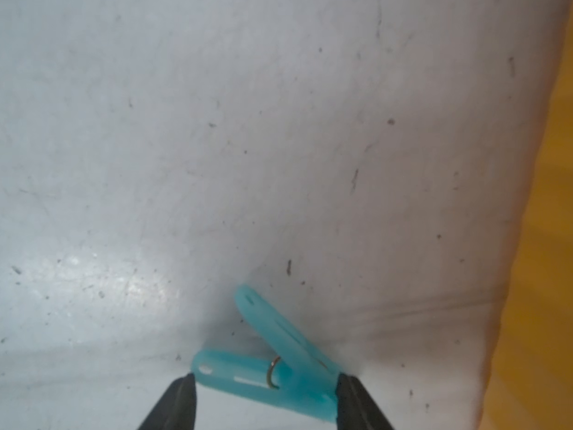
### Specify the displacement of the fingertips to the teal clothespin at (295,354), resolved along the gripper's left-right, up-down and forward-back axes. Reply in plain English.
I can touch the teal clothespin at (295,354) with my fingertips by moving 0.8cm to the right, 0.5cm up and 1.0cm forward.

